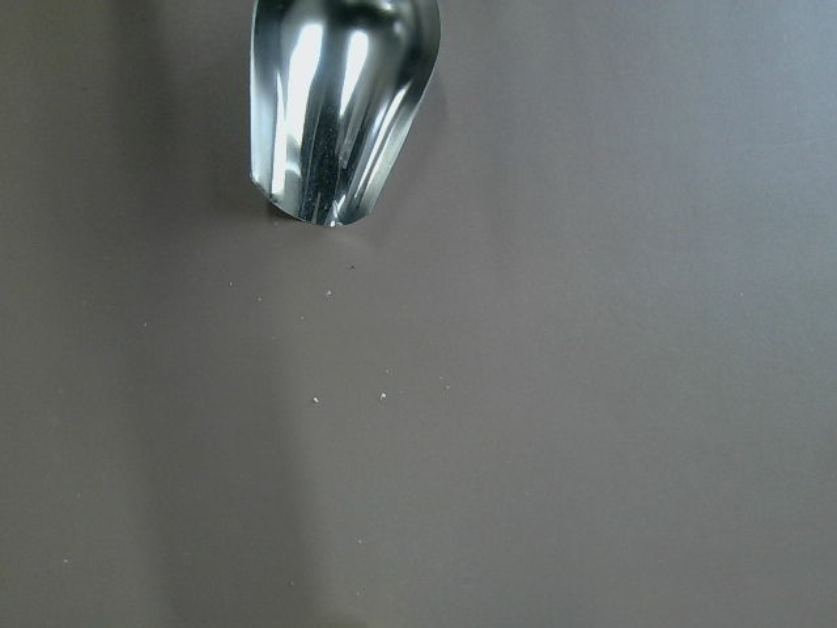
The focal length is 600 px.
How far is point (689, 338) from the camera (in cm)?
35.9
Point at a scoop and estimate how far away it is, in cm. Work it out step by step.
Pixel: (338, 106)
Endpoints: (249, 113), (416, 113)
Size in pixels = 416 − 249 = 167 px
Actual size ≈ 8.8 cm
Distance from the camera = focal length × actual size ÷ size in pixels = 600 × 8.8 ÷ 167 = 31.6 cm
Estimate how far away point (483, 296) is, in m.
0.354
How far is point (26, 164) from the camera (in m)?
0.343
